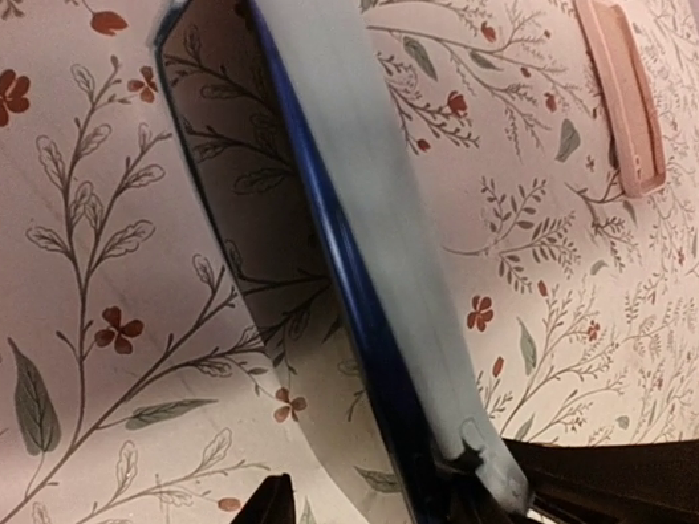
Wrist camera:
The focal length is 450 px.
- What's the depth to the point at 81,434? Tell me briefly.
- 4.5 in or so.
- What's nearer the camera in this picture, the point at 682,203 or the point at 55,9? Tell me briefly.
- the point at 55,9
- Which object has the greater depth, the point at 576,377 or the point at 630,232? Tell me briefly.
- The point at 630,232, I'd say.
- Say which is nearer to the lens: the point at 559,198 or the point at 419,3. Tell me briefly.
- The point at 419,3.
